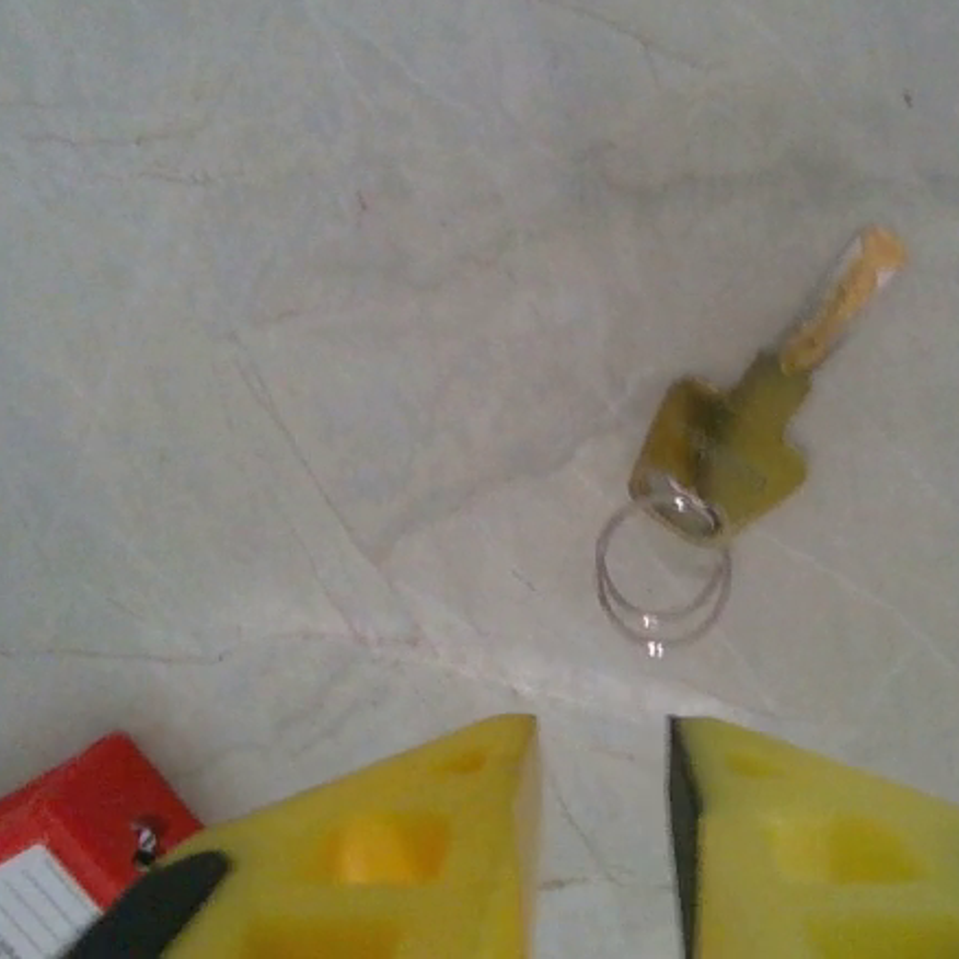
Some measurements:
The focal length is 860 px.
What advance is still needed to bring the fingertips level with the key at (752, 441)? 47 millimetres
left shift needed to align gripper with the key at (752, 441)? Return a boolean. false
